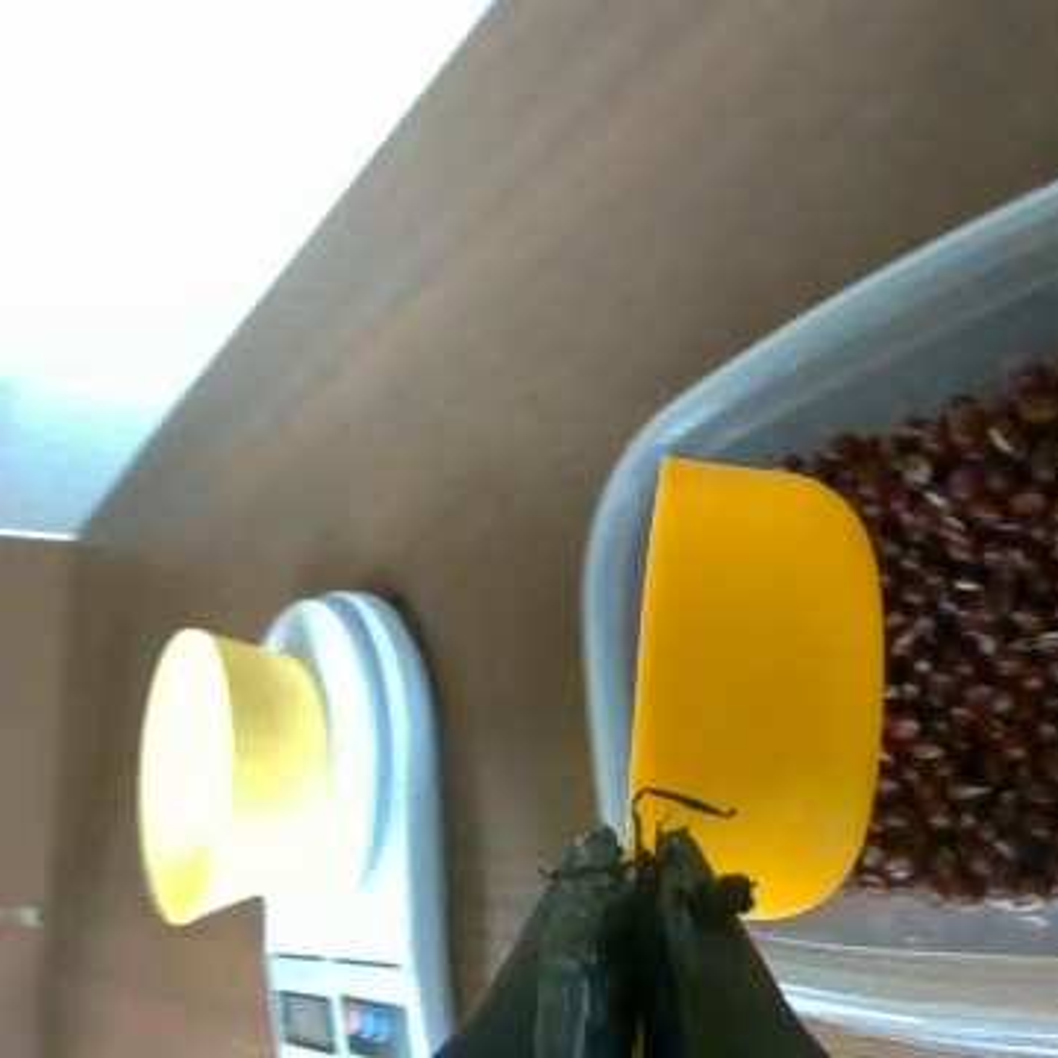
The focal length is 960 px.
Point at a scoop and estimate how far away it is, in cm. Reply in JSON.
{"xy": [762, 618], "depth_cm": 12.8}
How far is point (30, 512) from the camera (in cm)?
103.6
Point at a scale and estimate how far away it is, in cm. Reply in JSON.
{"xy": [292, 841], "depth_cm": 37.8}
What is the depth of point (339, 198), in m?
0.576
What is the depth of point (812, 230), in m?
0.276
